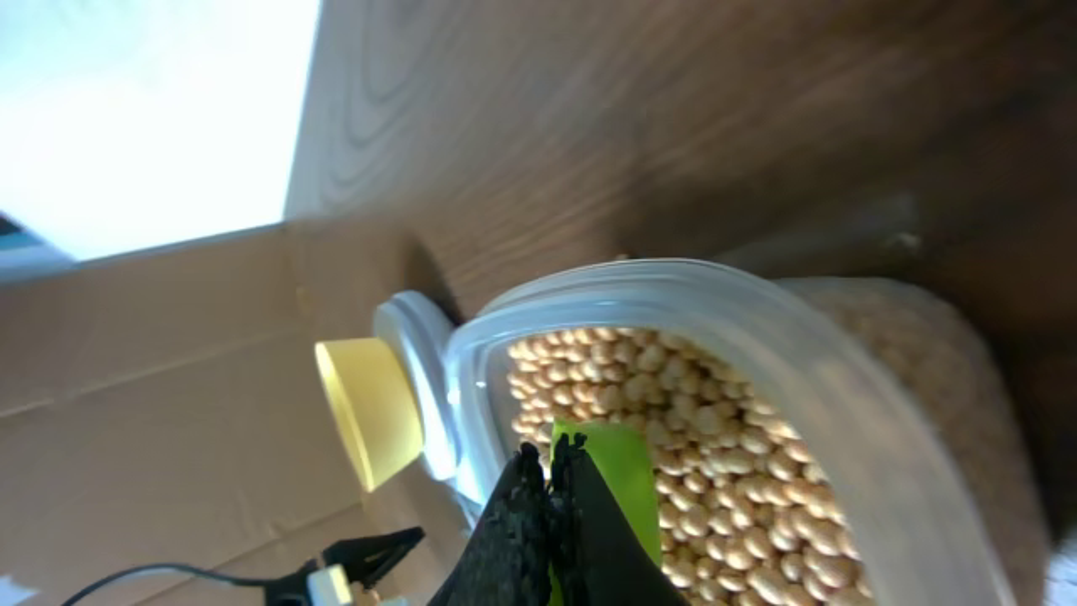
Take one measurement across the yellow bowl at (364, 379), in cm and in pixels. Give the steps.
Physical size ≈ 9.9 cm
Edge pixels: (352, 340), (395, 471)
Size in the image = √((395 − 352)² + (471 − 340)²) = 138 px
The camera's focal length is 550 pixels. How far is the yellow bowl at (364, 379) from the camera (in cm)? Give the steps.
Distance from the camera = focal length × physical size / size in the image = 550 × 9.9 / 138 = 39.5 cm
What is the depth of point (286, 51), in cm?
52.8
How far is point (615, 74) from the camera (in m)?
0.188
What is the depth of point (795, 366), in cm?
7.5
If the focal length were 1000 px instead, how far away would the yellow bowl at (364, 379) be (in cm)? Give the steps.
Distance from the camera = focal length × physical size / size in the image = 1000 × 9.9 / 138 = 71.7 cm
